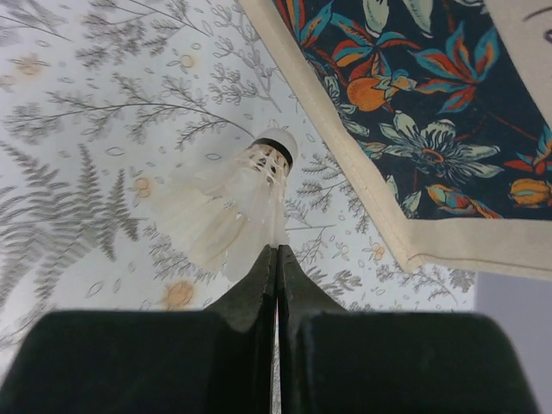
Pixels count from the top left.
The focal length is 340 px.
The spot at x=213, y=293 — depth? 255 millimeters.
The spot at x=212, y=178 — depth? 245 millimeters.
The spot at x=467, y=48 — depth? 167 millimeters.
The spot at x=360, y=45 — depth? 208 millimeters.
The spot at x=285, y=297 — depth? 88 millimeters.
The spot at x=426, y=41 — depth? 178 millimeters.
